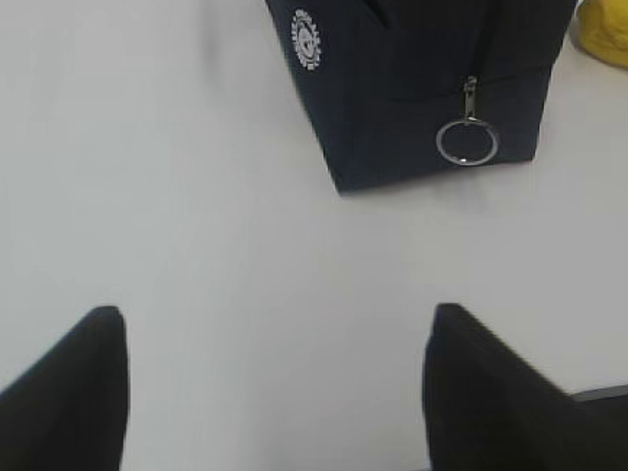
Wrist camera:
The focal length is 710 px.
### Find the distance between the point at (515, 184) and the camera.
43.3 cm from the camera.

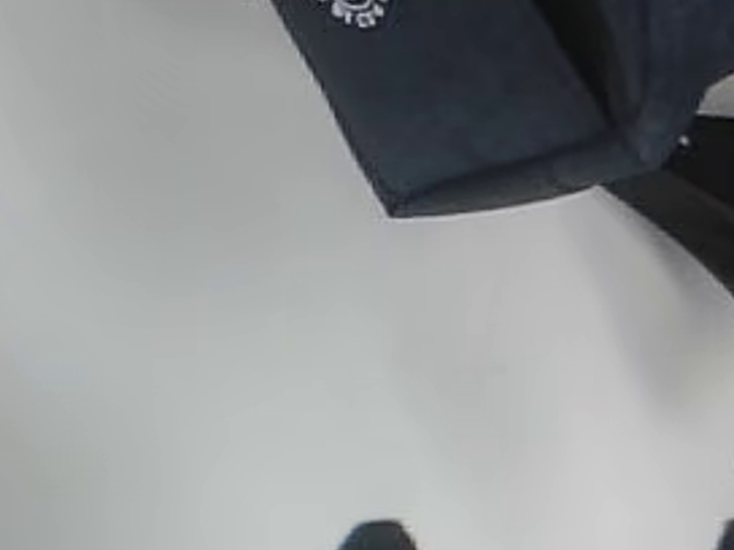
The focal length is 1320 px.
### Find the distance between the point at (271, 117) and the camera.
35.3 cm from the camera.

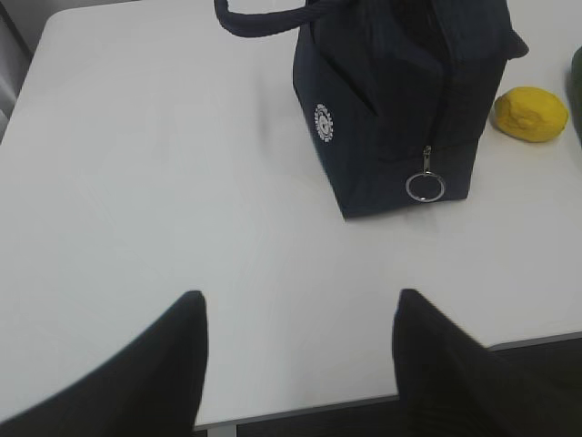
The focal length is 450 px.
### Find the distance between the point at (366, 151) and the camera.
35.8 cm from the camera.

